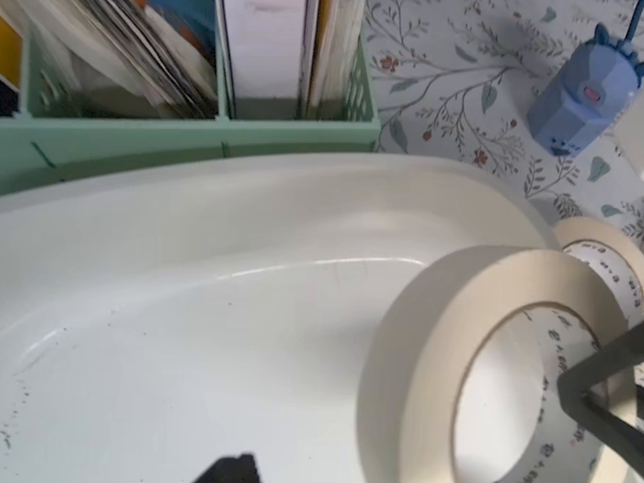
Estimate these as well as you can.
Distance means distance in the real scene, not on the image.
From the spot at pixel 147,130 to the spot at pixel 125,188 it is 1.3 inches.
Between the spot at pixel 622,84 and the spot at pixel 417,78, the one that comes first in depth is the spot at pixel 622,84.
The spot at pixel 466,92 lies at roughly 15.7 inches from the camera.
